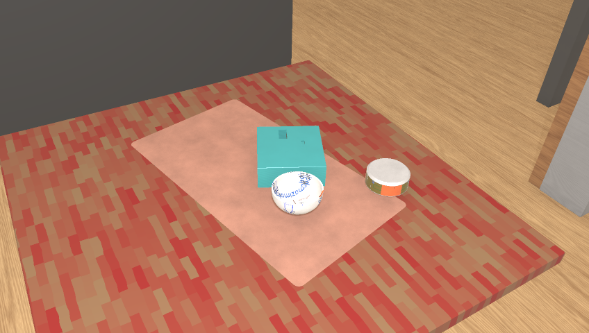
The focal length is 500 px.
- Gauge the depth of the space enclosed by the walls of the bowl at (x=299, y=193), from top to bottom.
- 0.040 meters.
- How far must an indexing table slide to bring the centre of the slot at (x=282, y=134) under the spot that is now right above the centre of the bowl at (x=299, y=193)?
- 0.167 meters.
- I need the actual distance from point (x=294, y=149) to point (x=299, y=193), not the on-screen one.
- 0.094 meters.
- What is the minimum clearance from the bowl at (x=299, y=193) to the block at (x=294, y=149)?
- 0.007 meters.
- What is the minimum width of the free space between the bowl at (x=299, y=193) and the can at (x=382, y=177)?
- 0.101 meters.
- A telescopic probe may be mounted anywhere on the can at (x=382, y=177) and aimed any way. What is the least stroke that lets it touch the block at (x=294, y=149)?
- 0.080 meters.
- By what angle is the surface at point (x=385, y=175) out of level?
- 0 degrees.
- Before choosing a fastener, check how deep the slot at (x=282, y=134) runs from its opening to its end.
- 0.018 meters.
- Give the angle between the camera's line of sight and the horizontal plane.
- 38 degrees.
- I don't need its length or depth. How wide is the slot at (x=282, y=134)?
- 0.017 meters.
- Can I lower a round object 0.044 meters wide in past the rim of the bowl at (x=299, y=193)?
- Yes.
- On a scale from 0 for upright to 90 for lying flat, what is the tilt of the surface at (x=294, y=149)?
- 90 degrees.
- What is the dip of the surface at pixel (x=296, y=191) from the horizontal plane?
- 42 degrees.
